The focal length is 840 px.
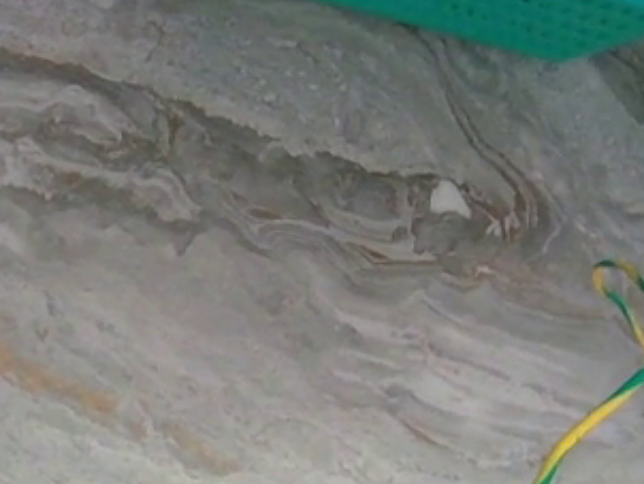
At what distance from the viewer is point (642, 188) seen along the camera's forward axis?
45.5 centimetres

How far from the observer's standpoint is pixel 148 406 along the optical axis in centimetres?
31.3

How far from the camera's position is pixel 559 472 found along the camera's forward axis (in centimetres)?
37.8

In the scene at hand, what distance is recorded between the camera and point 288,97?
1.253ft

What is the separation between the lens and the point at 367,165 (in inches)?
15.26

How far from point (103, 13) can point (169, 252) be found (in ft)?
0.351

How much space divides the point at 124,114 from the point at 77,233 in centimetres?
5.6

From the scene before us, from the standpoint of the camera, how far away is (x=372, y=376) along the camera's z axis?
0.355 m

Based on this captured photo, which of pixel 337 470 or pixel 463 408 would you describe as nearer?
pixel 337 470

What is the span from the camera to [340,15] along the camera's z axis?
40.7 cm

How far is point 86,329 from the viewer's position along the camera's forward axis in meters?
0.313

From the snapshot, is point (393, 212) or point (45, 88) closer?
point (45, 88)

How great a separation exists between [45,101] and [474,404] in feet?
0.730

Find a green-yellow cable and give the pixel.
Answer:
(551, 476)

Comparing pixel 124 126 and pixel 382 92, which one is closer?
pixel 124 126

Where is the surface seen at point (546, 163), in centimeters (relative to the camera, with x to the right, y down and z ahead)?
(11.4, -3.9, 43.2)

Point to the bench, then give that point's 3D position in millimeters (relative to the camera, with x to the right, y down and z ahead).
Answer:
(28, 433), at (-105, 69, 292)

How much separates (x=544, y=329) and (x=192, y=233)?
174 mm

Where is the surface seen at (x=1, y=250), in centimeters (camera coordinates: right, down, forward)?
(-12.0, 0.3, 30.9)
